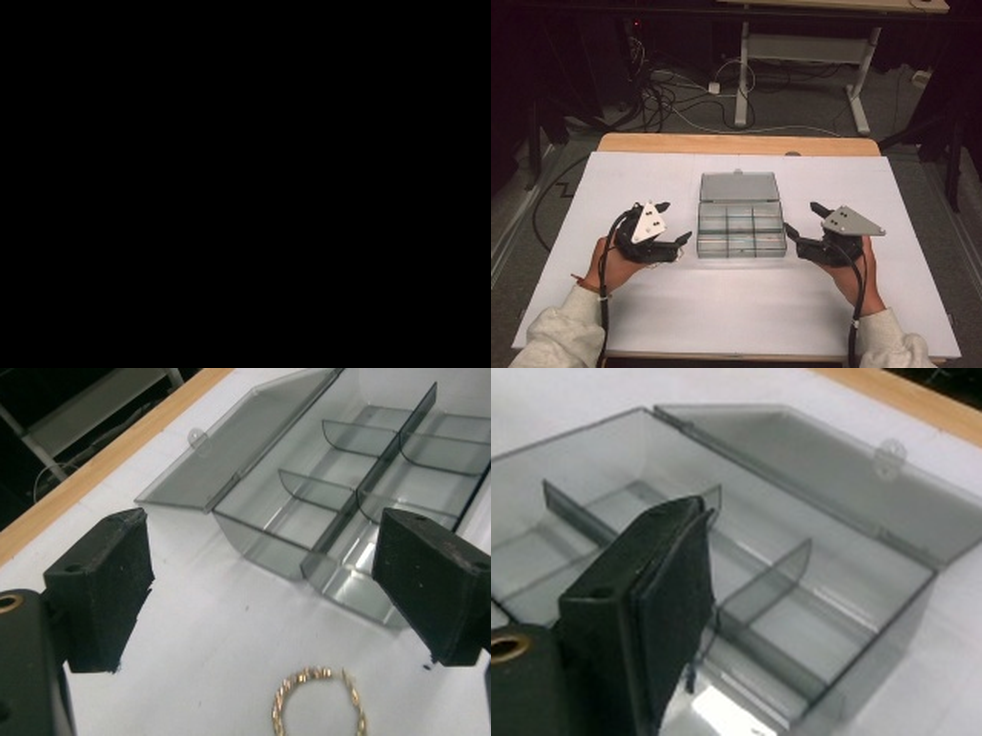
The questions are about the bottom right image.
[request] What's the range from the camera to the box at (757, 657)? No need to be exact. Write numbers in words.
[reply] Twenty-three centimetres
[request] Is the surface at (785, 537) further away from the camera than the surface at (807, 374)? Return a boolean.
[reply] False
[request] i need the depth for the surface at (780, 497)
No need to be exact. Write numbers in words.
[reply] Twenty-five centimetres
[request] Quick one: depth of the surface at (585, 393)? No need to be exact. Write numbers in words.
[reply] Forty centimetres
